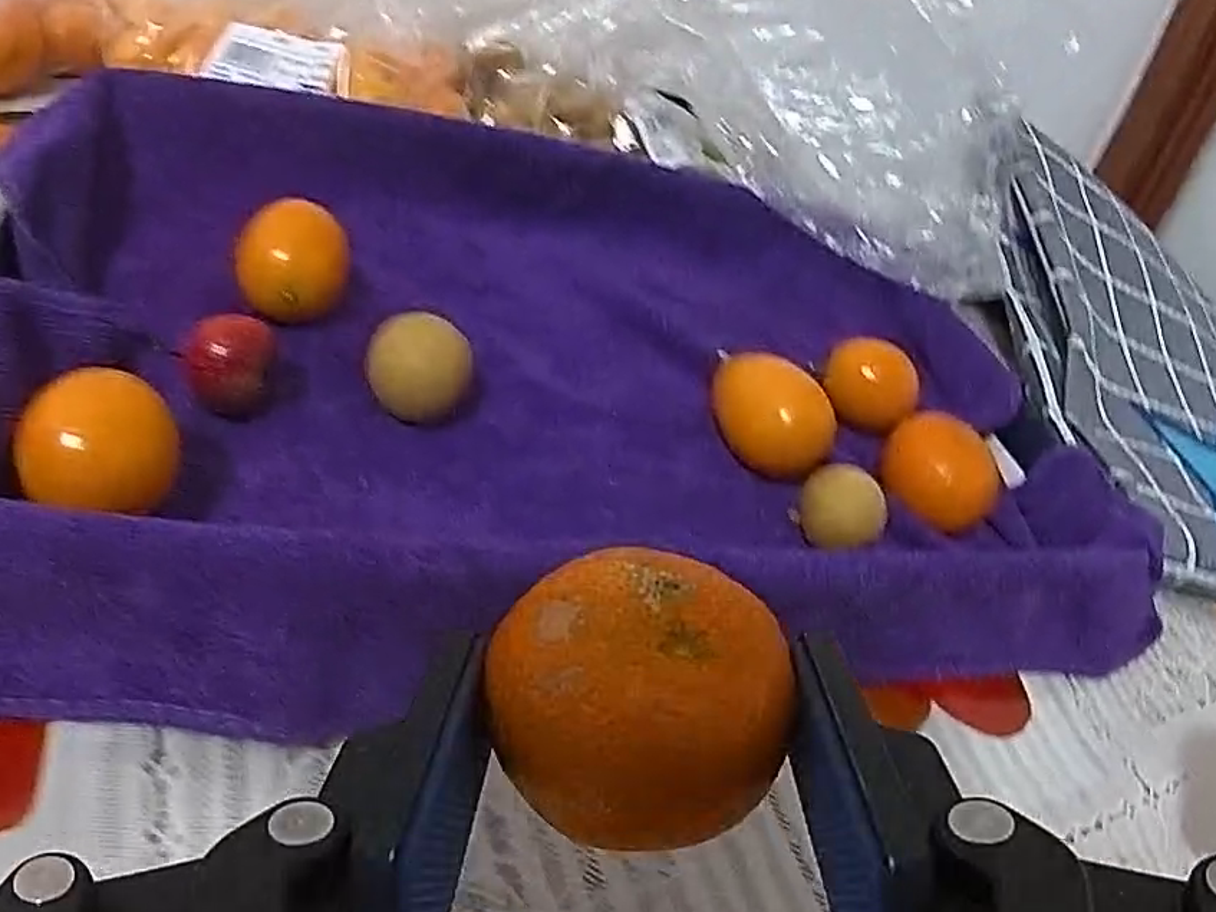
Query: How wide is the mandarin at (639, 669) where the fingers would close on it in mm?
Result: 38
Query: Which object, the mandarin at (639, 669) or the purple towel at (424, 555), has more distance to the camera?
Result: purple towel
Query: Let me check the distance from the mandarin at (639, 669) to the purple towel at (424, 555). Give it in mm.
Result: 59
